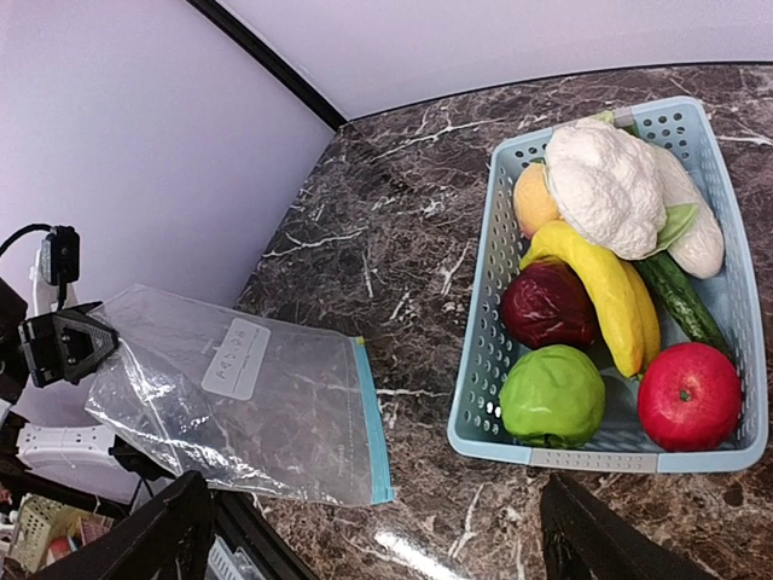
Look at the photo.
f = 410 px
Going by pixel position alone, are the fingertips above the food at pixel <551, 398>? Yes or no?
No.
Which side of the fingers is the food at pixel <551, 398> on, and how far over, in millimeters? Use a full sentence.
To line the gripper up with the food at pixel <551, 398>, it needs to move 113 millimeters to the right.
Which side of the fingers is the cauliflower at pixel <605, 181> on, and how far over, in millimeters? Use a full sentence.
To line the gripper up with the cauliflower at pixel <605, 181>, it needs to move 147 millimeters to the right.
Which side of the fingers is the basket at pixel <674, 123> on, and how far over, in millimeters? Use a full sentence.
To line the gripper up with the basket at pixel <674, 123>, it needs to move 262 millimeters to the right.
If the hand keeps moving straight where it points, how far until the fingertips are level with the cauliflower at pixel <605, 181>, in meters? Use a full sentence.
In the pointing direction, the distance still to close between the jaws and the cauliflower at pixel <605, 181> is 0.178 meters.
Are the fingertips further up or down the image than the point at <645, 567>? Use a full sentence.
The fingertips are further up in the image.
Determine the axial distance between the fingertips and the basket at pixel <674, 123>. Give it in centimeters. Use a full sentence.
Along the tool axis, the basket at pixel <674, 123> sits beyond the tool tip by 25.3 centimeters.
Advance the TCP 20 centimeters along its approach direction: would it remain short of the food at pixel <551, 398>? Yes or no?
No.
